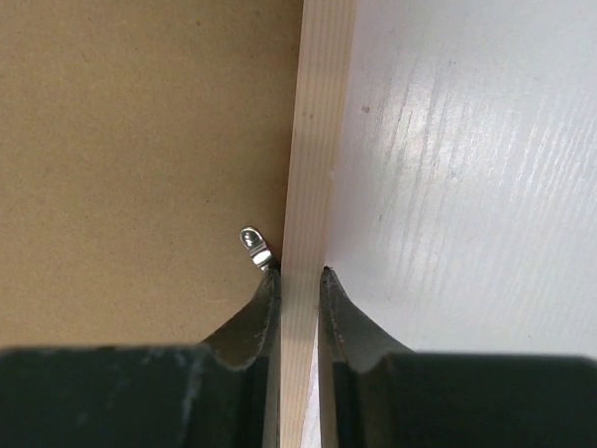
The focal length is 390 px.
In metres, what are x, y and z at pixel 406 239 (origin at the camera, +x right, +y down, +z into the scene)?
(0.044, 0.006, 0.154)

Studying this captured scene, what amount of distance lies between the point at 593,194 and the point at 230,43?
0.480 feet

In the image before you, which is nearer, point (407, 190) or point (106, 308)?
point (407, 190)

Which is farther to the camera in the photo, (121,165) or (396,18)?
(121,165)

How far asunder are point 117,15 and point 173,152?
5.0cm

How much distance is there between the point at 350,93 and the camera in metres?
0.139

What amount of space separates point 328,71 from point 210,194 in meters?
0.067

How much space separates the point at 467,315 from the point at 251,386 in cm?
13.7

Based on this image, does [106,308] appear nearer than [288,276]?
No

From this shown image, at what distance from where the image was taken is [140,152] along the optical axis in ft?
0.506

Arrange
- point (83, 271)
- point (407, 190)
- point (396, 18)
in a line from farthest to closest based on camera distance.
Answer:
point (83, 271), point (407, 190), point (396, 18)

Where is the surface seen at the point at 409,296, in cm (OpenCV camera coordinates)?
(4.7, 3.1, 16.0)

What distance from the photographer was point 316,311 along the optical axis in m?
0.151

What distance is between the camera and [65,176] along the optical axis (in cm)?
16.0

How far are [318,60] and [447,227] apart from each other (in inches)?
3.13

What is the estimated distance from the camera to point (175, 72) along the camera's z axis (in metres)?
0.143

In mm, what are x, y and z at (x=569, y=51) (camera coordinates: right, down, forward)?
(92, -59, 128)

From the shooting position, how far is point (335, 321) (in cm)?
9.1

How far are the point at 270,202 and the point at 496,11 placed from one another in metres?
0.104

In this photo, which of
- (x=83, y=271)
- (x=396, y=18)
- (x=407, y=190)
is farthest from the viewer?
(x=83, y=271)

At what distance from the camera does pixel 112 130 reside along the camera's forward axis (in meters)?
0.150

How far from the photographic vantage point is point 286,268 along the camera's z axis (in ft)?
0.489

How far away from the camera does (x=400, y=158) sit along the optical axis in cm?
14.6
